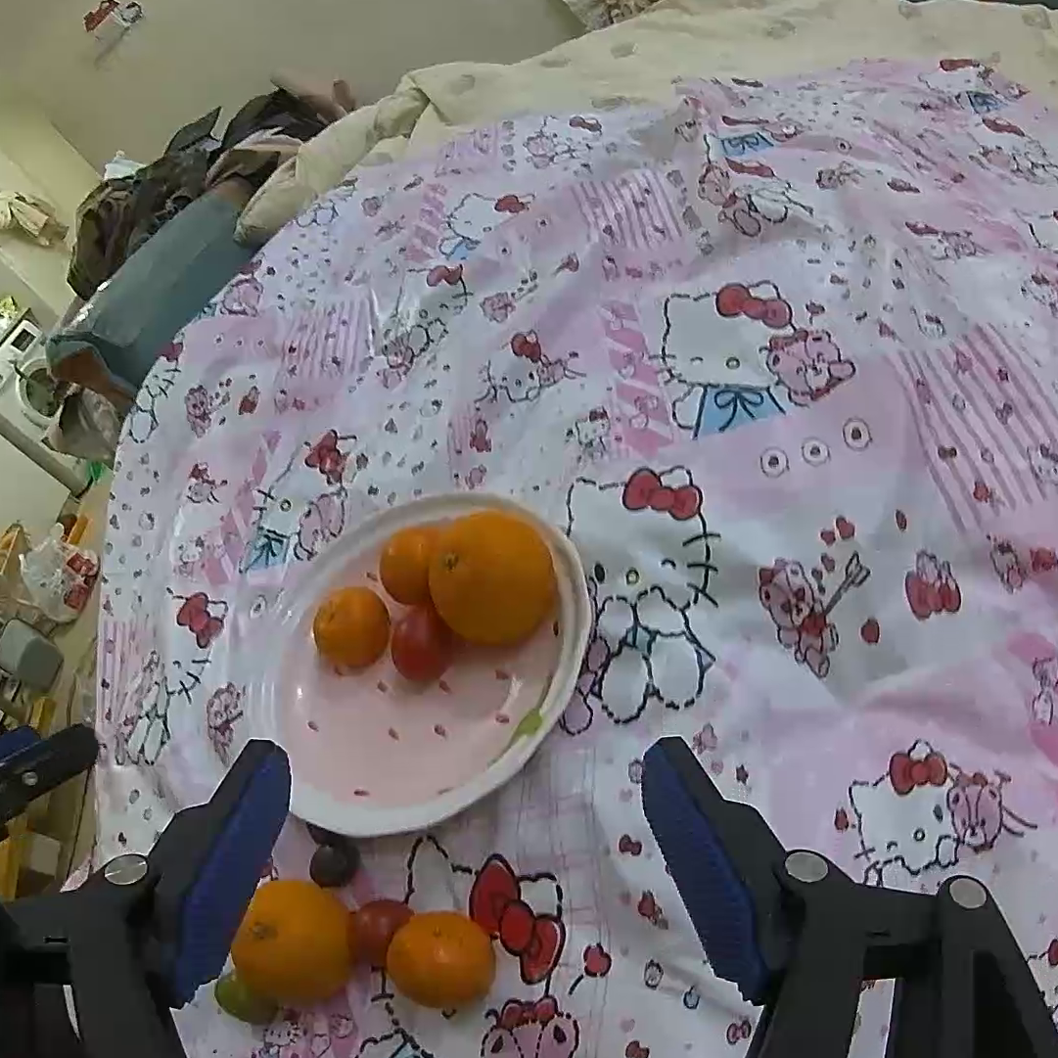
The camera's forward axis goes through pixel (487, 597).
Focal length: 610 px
Along the camera axes (x right, y down, z forward), how far is the tangerine from the camera in each direction? Give signed values in centimeters.
Answer: [-1.0, 14.0, 20.1]
